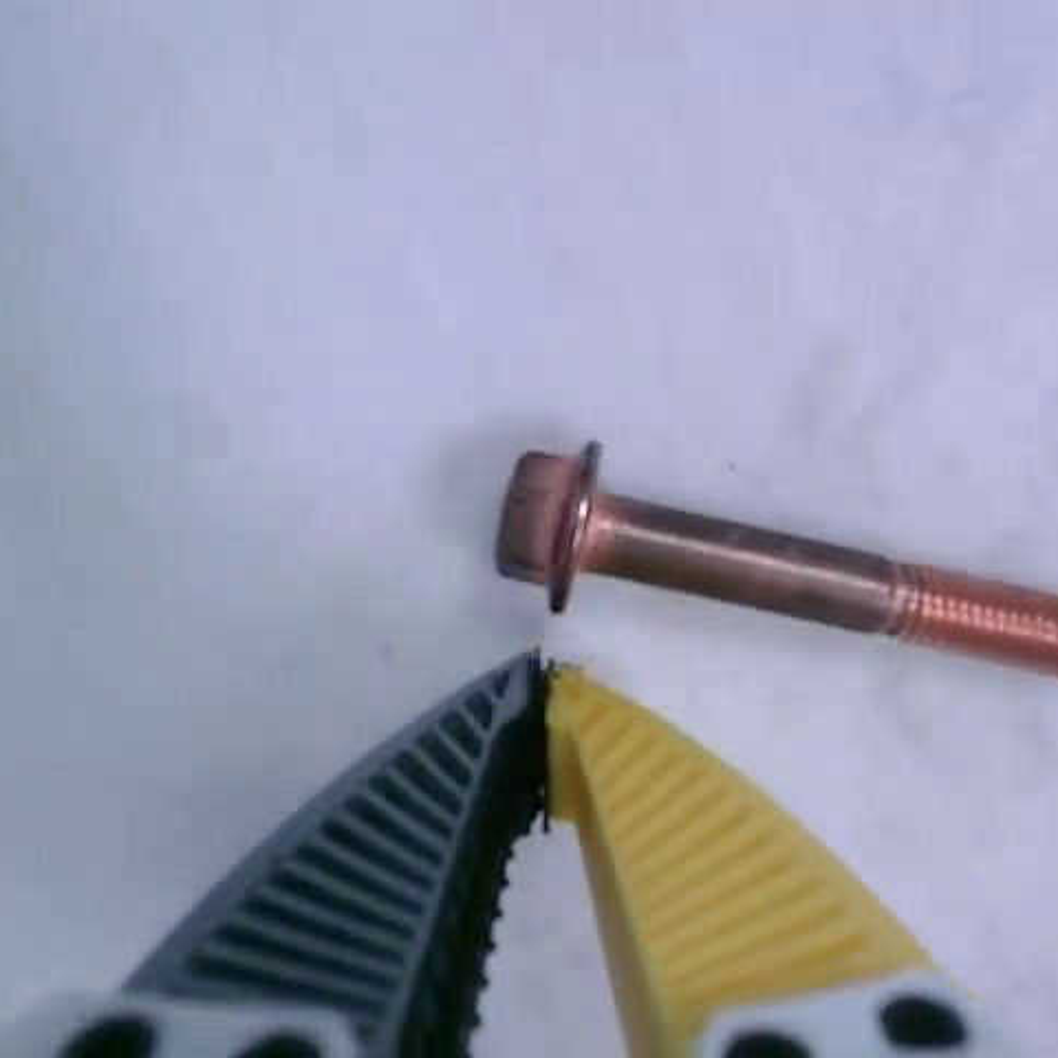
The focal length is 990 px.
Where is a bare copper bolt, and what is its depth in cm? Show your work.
Pixel: (792, 563)
Endpoints: (501, 517), (1051, 590)
Size in pixels = √((1051 − 501)² + (590 − 517)²) = 555 px
Actual size ≈ 6.9 cm
Depth = focal length × actual size ÷ size in pixels = 990 × 6.9 ÷ 555 = 12.3 cm
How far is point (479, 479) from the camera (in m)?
0.13
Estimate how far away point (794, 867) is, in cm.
9.4
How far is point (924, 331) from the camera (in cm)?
11.9
